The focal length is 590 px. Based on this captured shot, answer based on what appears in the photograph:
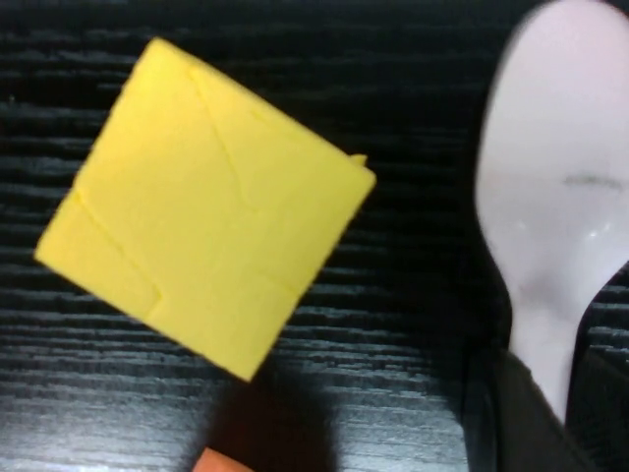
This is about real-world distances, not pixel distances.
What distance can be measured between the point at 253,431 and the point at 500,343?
0.06 meters

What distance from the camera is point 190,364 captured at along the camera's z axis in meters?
0.13

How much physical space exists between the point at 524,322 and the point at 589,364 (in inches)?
0.50

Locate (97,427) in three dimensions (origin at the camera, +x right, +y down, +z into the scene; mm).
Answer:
(-46, 39, 128)

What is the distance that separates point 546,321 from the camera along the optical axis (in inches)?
4.36

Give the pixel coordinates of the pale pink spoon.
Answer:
(562, 187)

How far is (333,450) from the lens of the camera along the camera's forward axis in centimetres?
12.8

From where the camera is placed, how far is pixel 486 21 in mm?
111

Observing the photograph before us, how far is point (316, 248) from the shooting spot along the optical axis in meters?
0.09

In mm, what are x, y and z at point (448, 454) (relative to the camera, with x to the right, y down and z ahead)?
(29, 45, 127)

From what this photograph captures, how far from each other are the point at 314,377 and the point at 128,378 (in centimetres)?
3.9

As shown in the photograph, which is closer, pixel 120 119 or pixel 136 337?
pixel 120 119

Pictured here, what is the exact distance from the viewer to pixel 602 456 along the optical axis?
100 mm

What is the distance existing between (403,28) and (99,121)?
6.1 cm

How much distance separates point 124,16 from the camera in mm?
113

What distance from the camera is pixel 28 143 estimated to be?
118mm

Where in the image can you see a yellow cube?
(206, 206)

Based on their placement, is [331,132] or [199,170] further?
[331,132]
